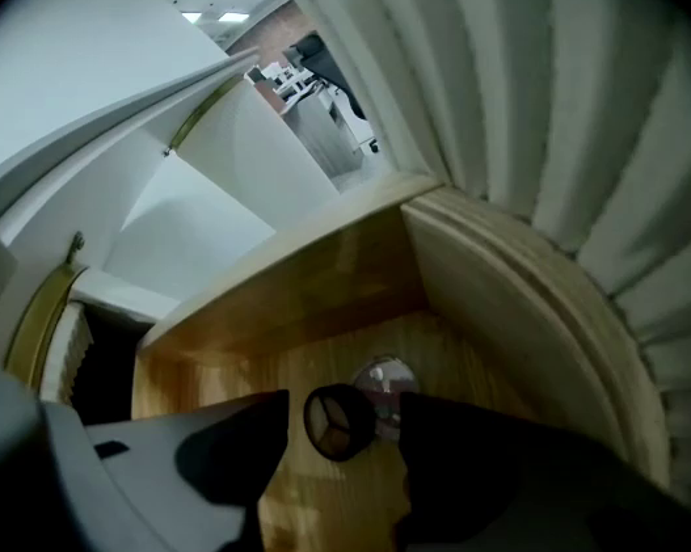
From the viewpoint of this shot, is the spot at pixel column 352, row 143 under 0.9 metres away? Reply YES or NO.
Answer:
NO
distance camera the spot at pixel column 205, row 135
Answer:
The spot at pixel column 205, row 135 sits 0.359 metres from the camera.
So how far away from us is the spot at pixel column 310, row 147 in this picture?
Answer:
The depth of the spot at pixel column 310, row 147 is 1.447 metres.
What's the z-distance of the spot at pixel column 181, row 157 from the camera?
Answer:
The z-distance from the camera to the spot at pixel column 181, row 157 is 0.395 metres.
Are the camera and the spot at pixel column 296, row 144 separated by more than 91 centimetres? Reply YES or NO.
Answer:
NO
